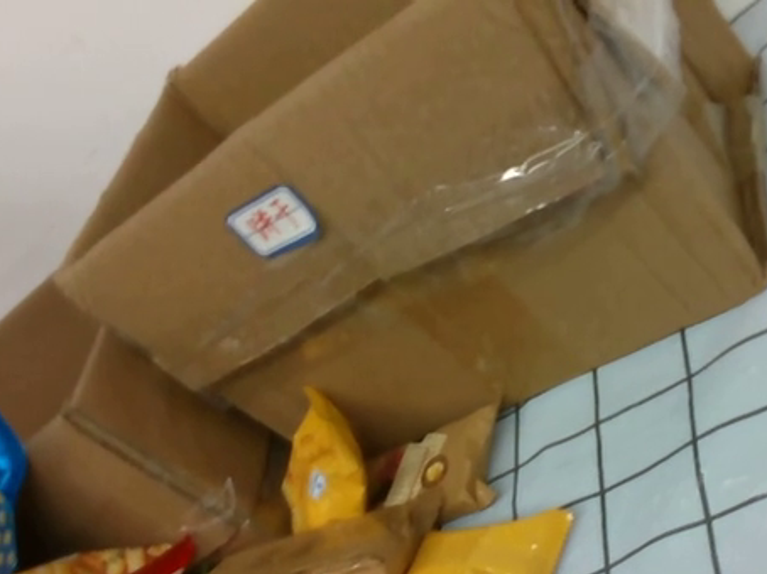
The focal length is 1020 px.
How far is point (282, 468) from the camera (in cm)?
55.4
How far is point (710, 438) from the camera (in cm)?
41.6
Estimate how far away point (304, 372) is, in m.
0.494
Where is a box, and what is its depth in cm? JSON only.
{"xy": [421, 210], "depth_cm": 40.2}
